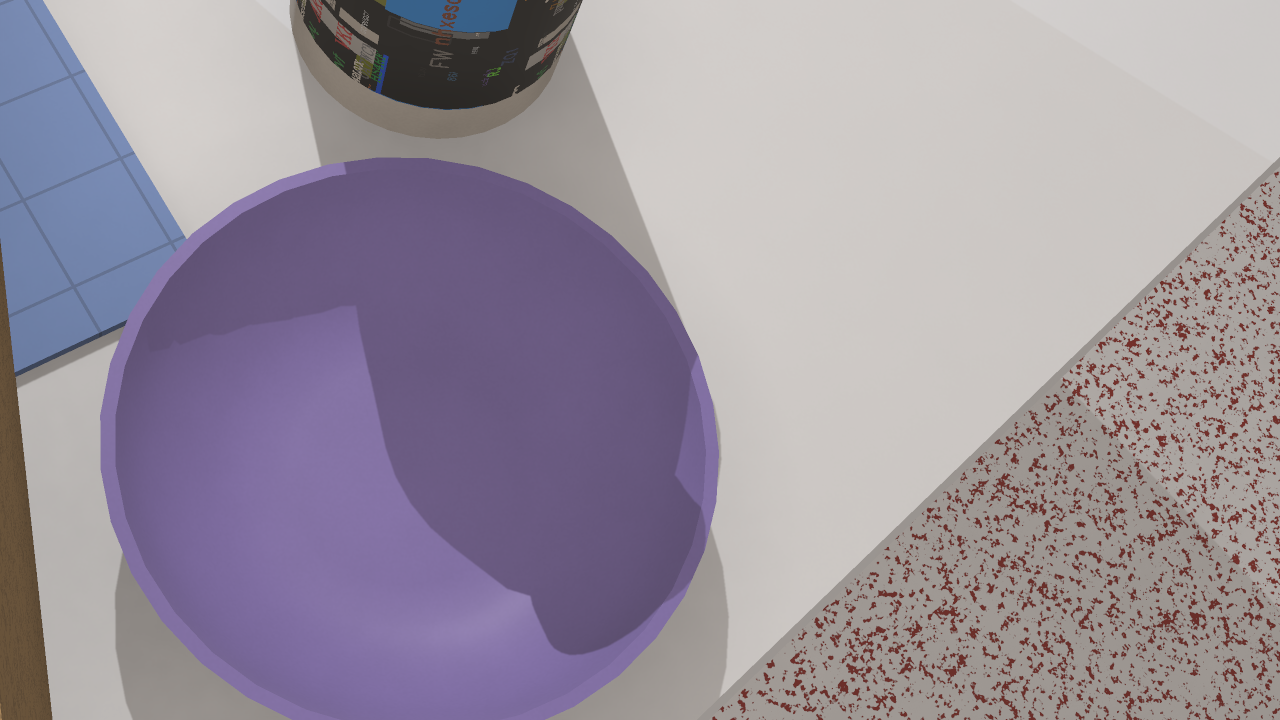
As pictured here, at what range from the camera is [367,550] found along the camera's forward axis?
403 millimetres

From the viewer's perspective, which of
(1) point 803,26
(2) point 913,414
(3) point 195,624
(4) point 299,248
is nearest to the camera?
(3) point 195,624

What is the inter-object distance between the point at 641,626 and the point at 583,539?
33 millimetres

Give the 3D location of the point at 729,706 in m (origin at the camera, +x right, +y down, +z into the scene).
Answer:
(0.063, 0.243, 1.276)

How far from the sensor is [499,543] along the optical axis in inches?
16.16

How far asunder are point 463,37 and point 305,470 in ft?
0.336

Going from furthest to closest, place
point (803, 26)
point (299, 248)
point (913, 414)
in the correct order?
point (803, 26)
point (913, 414)
point (299, 248)

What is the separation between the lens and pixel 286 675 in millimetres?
375

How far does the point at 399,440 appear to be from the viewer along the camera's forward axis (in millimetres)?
414

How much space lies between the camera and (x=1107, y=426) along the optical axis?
1431mm

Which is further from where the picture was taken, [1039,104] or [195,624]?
[1039,104]

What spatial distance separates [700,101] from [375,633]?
0.164 meters

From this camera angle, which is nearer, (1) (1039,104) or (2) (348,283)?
(2) (348,283)

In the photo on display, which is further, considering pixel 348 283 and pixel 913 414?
pixel 913 414

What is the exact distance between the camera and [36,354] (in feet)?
1.318

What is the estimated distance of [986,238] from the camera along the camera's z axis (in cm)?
47.6

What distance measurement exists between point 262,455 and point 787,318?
13.4 centimetres

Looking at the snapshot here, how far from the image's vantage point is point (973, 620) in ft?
4.409

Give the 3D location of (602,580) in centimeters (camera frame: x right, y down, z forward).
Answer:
(-0.8, 4.9, 40.4)

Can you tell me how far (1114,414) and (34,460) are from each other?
115.7 cm

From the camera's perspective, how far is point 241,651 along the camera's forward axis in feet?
1.222

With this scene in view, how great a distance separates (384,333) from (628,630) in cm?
9.2

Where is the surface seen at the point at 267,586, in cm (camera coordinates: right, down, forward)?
(-8.0, 4.9, 39.2)
